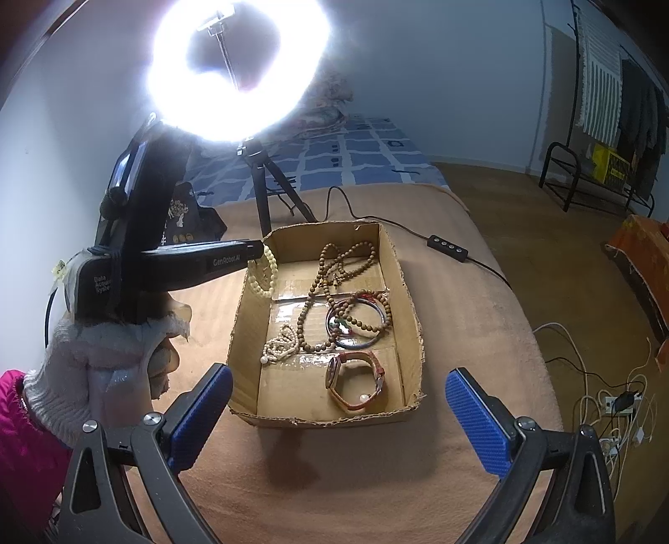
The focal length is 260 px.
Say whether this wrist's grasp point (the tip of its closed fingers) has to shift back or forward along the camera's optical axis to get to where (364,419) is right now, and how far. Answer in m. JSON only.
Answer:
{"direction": "forward", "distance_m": 0.048}

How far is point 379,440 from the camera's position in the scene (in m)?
0.219

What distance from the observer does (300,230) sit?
0.361 m

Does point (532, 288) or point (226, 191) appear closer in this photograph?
point (226, 191)

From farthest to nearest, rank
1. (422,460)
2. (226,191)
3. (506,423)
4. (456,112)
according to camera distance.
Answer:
(456,112)
(226,191)
(422,460)
(506,423)

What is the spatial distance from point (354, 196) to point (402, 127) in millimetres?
1248

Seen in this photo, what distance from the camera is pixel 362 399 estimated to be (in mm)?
238

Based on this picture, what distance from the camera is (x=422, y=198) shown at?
1.687 ft

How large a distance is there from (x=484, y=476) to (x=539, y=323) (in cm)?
70.9

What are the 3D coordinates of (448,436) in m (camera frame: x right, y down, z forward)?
(0.111, 0.146, 0.211)

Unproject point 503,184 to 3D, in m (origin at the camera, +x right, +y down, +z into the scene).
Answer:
(1.069, -0.684, 1.298)

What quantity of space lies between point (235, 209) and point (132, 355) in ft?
1.692

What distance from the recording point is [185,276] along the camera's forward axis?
119 mm

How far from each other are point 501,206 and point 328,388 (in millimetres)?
1366

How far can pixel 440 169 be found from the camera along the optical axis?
1.436 meters

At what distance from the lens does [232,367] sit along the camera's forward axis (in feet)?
0.736

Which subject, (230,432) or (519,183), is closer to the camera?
(230,432)

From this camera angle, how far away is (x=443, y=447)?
0.205 metres

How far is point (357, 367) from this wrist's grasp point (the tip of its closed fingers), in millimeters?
147

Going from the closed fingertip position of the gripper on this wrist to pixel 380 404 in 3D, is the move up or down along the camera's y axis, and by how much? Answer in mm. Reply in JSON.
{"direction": "down", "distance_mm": 77}

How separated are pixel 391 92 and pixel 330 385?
1647 millimetres

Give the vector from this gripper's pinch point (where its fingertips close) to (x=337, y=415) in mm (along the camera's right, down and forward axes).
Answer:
(0, 87, 105)

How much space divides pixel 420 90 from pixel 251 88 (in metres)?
1.465

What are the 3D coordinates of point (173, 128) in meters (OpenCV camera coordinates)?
(-0.092, -0.092, 0.102)

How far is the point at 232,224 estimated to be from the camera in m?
0.513

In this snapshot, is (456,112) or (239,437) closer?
(239,437)

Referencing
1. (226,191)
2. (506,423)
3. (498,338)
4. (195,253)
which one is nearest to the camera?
(506,423)
